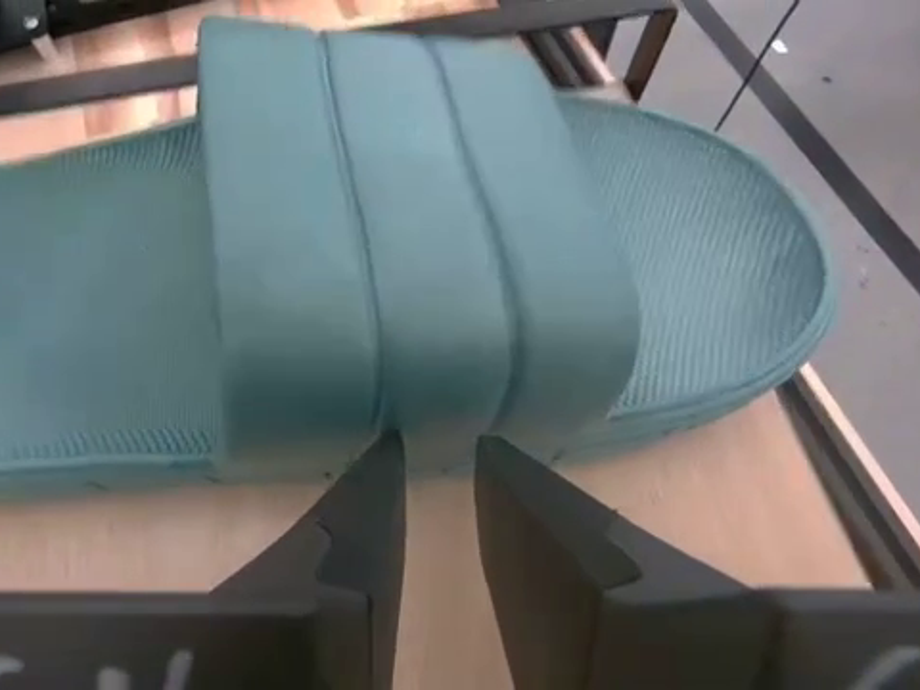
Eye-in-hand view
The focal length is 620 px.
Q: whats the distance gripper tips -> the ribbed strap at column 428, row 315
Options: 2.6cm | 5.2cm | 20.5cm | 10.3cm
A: 2.6cm
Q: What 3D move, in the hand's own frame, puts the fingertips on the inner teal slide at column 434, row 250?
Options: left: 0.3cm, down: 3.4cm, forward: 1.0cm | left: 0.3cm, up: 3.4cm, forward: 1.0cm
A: left: 0.3cm, up: 3.4cm, forward: 1.0cm
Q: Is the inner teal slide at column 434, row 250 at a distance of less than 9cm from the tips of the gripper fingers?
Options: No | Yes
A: Yes
